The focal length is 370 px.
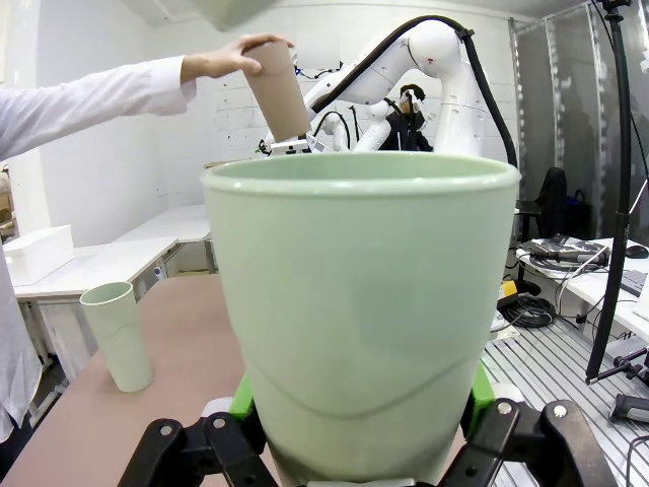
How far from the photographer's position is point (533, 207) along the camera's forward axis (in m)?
2.49

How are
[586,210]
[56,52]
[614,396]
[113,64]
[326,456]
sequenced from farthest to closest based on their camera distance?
[586,210] > [113,64] > [56,52] > [614,396] > [326,456]

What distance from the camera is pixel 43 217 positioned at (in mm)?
1533

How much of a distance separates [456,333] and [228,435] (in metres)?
0.07

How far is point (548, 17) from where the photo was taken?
8.703ft

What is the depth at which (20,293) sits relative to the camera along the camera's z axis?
96.2 centimetres

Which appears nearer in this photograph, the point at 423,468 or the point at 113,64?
the point at 423,468

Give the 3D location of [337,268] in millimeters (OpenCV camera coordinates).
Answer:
(2, 3, 64)

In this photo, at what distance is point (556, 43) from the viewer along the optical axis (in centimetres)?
264.4

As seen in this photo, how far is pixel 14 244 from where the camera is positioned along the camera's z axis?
42.75 inches

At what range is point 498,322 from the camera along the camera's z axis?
858 mm

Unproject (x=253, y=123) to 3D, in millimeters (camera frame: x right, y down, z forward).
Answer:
(-683, -1198, 3288)

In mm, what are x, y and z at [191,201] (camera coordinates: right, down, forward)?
(-1289, -471, 3356)

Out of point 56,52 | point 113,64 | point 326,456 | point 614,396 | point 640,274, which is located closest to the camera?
point 326,456

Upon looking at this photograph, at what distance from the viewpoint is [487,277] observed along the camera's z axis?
0.237 ft

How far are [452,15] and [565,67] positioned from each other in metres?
1.34

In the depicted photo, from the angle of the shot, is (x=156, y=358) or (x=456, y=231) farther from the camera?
(x=156, y=358)

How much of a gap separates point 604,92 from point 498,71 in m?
1.49

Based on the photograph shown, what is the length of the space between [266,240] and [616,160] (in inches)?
127.80

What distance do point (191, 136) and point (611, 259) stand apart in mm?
3428

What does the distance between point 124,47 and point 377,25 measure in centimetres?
238.2

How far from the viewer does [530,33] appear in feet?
9.82

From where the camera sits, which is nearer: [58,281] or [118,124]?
[58,281]
